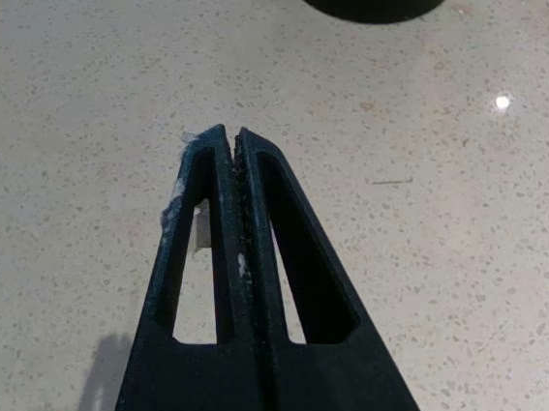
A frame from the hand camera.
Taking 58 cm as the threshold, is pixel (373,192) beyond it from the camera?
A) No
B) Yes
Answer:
A) No
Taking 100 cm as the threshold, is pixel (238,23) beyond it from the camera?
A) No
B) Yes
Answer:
A) No
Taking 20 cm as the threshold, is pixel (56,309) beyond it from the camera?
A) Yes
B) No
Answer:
A) Yes
